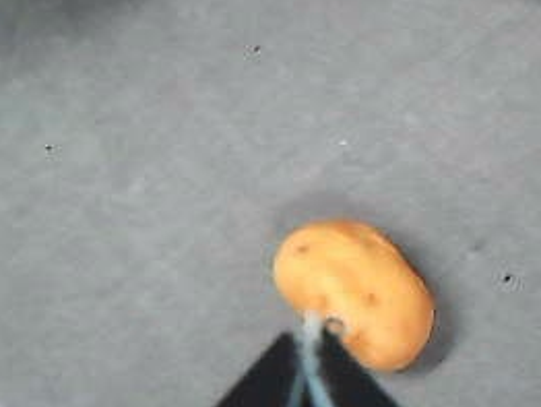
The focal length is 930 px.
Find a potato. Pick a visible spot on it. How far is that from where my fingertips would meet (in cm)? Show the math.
Where the fingertips would meet: at (308, 354), depth ≈ 13.4 cm
Potato: at (337, 269), depth ≈ 47.2 cm
Forward = object depth - fingertip depth = 47.2 - 13.4 = 33.8 cm
Right of the fingertips ≈ 1.4 cm
Down from the fingertips ≈ 2.2 cm
Straight-line distance = √(forward² + right² + down²) = √(33.8² + 1.4² + 2.2²) = 33.9 cm
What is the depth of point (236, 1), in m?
0.613
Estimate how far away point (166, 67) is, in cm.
58.9
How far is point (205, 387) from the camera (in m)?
0.496
